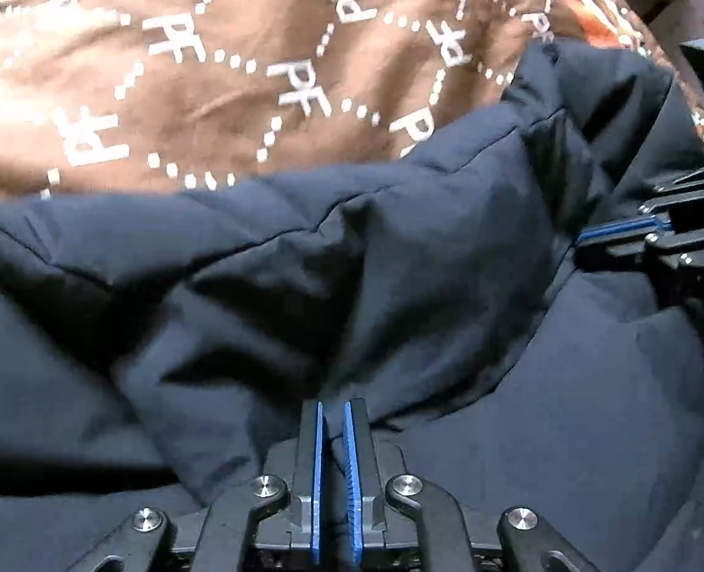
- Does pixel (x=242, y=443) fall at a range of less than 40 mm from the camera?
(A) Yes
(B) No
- (B) No
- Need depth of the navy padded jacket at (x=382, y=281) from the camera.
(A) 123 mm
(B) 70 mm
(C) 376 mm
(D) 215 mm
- (A) 123 mm
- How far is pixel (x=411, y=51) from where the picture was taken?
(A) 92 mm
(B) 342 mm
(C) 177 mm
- (C) 177 mm
